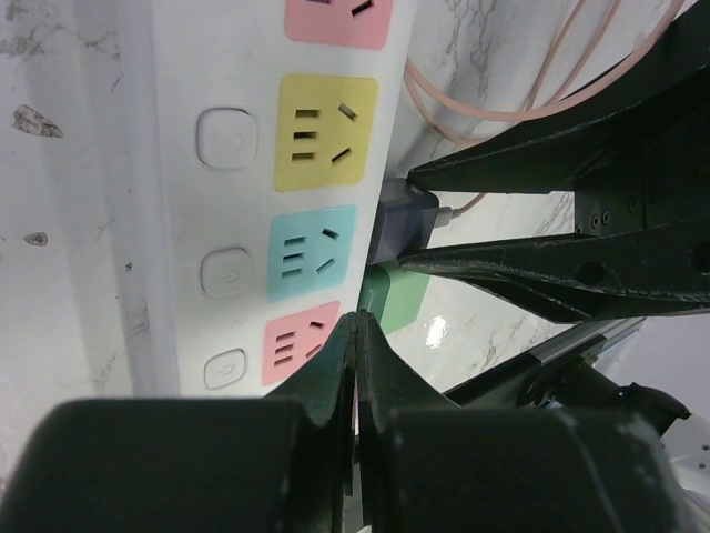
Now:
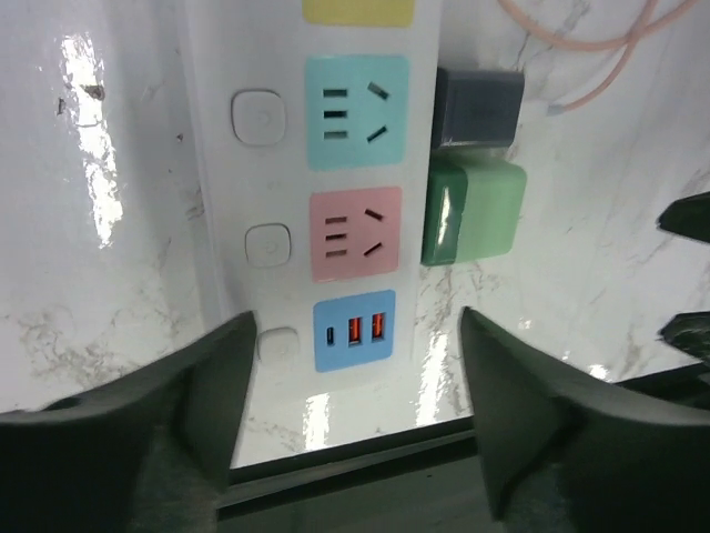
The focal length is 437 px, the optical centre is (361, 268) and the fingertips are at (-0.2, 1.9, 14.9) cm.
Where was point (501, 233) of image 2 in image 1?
[410, 312]
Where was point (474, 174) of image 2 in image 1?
[394, 275]
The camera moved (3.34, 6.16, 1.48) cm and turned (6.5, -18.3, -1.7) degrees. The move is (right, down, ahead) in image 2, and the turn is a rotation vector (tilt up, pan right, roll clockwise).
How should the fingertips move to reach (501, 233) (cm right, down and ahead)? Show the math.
Match in image 1: (410, 312)
Lens distortion: small
Without the rotation = (410, 312) rotated by (-6.5, 18.3, 1.7) degrees = (562, 374)
Shift in y = 374 - 233 = 141 px
Pixels from centre = 374 - 268 = 106 px
Depth = (focal length * move down - pixels from centre * move ahead) / shift = (437 * 6.16 - 106 * 1.48) / 141 = (2691.92 - 156.88) / 141 = 2535.04 / 141 = 18.0 cm
Right of the camera = (x - centre x) * depth / focal length = (501 - 361) * 18.0 / 437 = 5.8 cm
Down from the camera = (y - centre y) * depth / focal length = (233 - 268) * 18.0 / 437 = -1.4 cm
Offset = (right, down, depth) - fingertips = (5.8, -1.4, 18.0) - (-0.2, 1.9, 14.9) = (6.0, -3.3, 3.1) cm
Would closing now pinch that exact spot? no
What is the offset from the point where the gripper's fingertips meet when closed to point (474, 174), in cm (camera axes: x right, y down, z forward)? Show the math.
Match in image 1: (394, 275)
Lens distortion: small
Without the rotation = (394, 275) rotated by (-6.5, 18.3, 1.7) degrees = (543, 331)
Shift in y = 331 - 174 = 157 px
Pixels from centre = 331 - 268 = 63 px
Depth = (focal length * move down - pixels from centre * move ahead) / shift = (437 * 6.16 - 63 * 1.48) / 157 = (2691.92 - 93.24) / 157 = 2598.68 / 157 = 16.6 cm
Right of the camera = (x - centre x) * depth / focal length = (474 - 361) * 16.6 / 437 = 4.3 cm
Down from the camera = (y - centre y) * depth / focal length = (174 - 268) * 16.6 / 437 = -3.6 cm
Offset = (right, down, depth) - fingertips = (4.3, -3.6, 16.6) - (-0.2, 1.9, 14.9) = (4.5, -5.5, 1.7) cm
Would closing now pinch that exact spot? no
